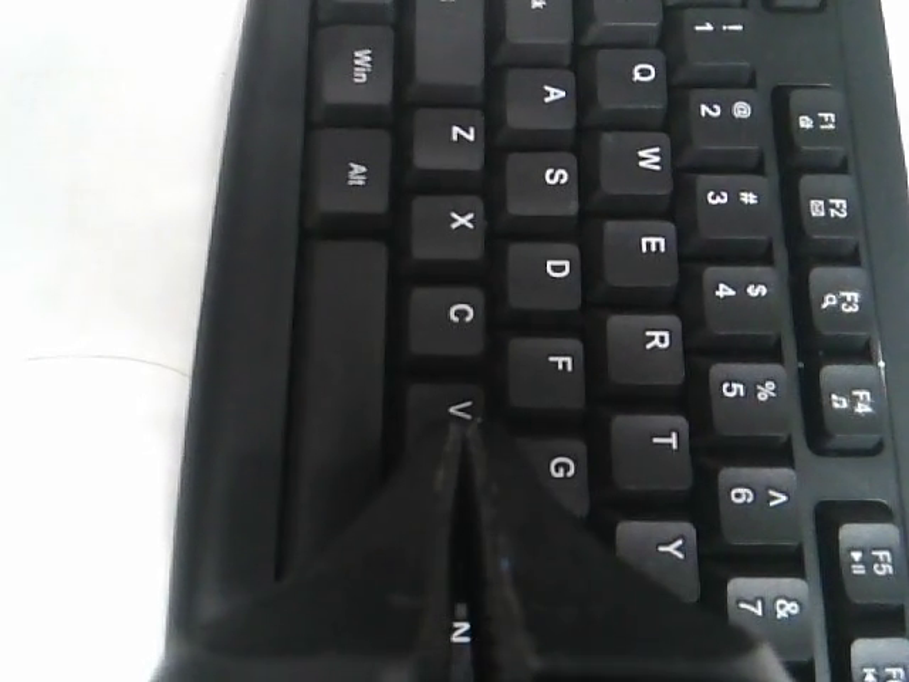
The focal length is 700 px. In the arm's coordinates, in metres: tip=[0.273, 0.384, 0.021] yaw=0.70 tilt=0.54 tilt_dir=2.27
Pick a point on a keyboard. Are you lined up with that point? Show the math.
Keyboard: pixel (601, 228)
Going straight down, the gripper lands at: (461, 507)
Error right in the picture ≈ 0.027 m
Error up in the picture ≈ 0.053 m
Picture right, in the arm's axes = (cos(yaw), sin(yaw)) = (cos(0.70), sin(0.70)) = (0.765, 0.644)
Picture up, in the arm's axes = (-sin(yaw), cos(yaw)) = (-0.644, 0.765)
Move = error right · picture right + error up · picture up = 0.027 · (0.765, 0.644) + 0.053 · (-0.644, 0.765) = (-0.013, 0.058) m
Goal = tip + move = (0.273, 0.384) + (-0.013, 0.058) = (0.260, 0.442) m
Length of the move = √((-0.013)² + 0.058²) = 0.059 m
Lined up (within 0.02 m)? 0.059 ≥ 0.02, so no
